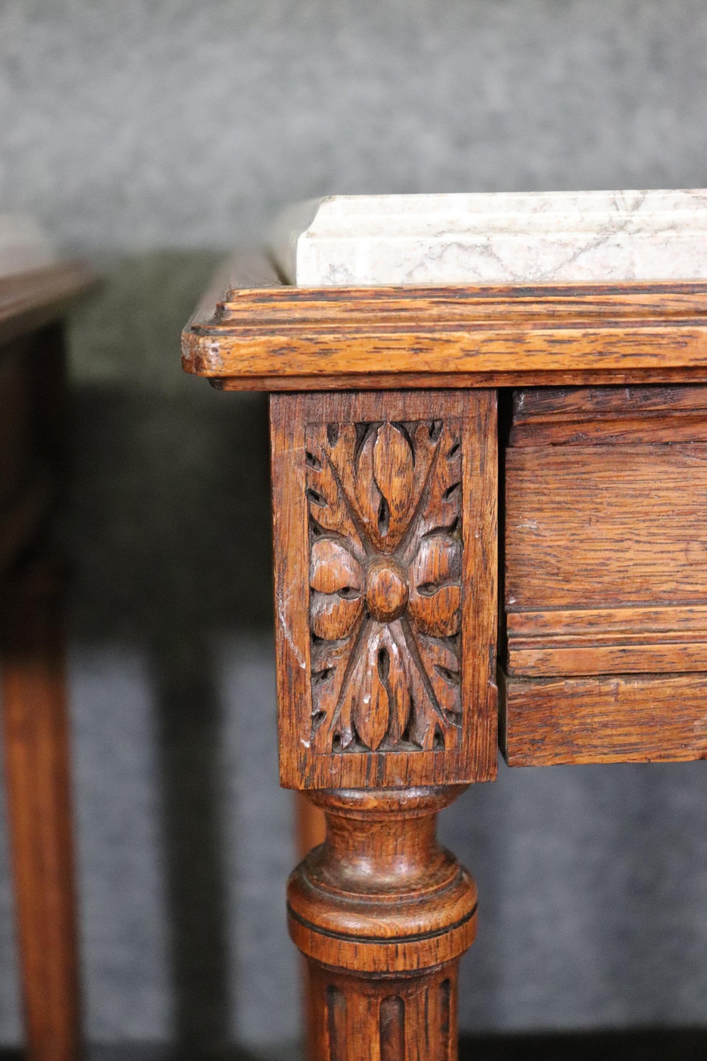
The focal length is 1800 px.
[request] Give me the longest visible dimension of the carved square block. Measure in millimeters. No need to be exact.
[reply] 104 mm
[request] What's the z-distance of the carved square block from the camera? Measure in millimeters. No need to be exact.
[reply] 477 mm
[request] Tell me how long the carved floral rosette is, end to end. Measure in millimeters. No need to be exact.
[reply] 87 mm
[request] Would you mind estimating how wide the carved floral rosette is? Measure in millimeters. No need to be exact.
[reply] 40 mm
[request] Edge to edge, how wide is the carved square block? Measure in millimeters. No need to be exact.
[reply] 58 mm
